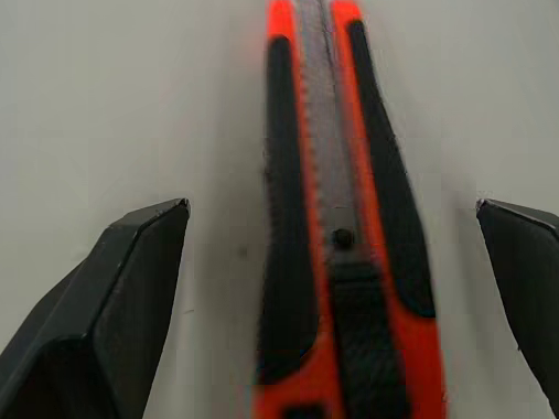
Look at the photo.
Estimate the distance from the camera to the orange-and-black utility knife at pixel (x=337, y=247). Spell it out.
Answer:
nine centimetres
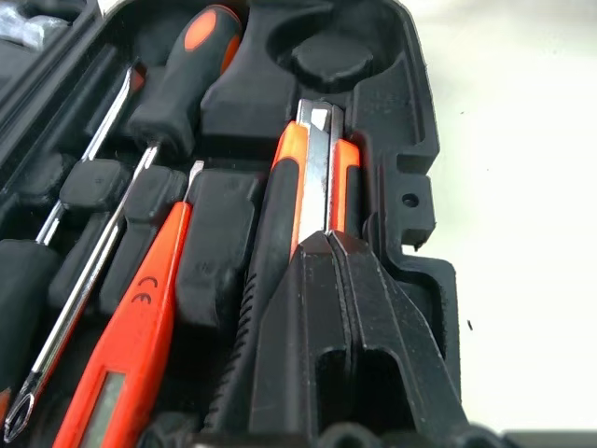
Estimate the distance from the camera to the orange tester pen at pixel (x=131, y=327). Spell it out.
Answer:
nine centimetres
